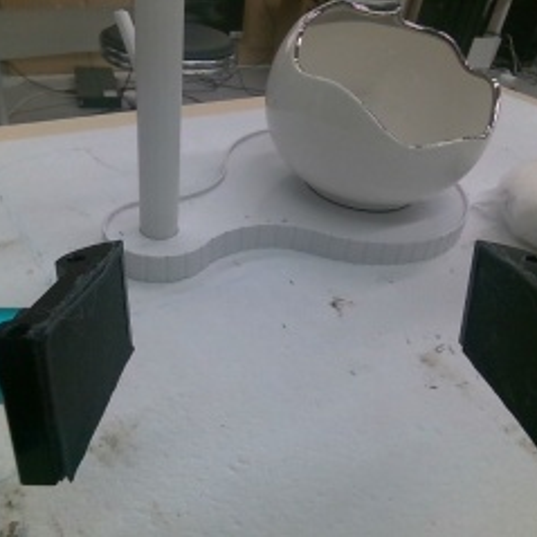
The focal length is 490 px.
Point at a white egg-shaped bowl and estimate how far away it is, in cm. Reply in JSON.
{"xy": [401, 106], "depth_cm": 33.5}
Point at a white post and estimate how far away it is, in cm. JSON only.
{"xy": [153, 160], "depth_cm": 23.1}
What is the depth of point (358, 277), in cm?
27.1
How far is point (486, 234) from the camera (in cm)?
32.7
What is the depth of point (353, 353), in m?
0.224
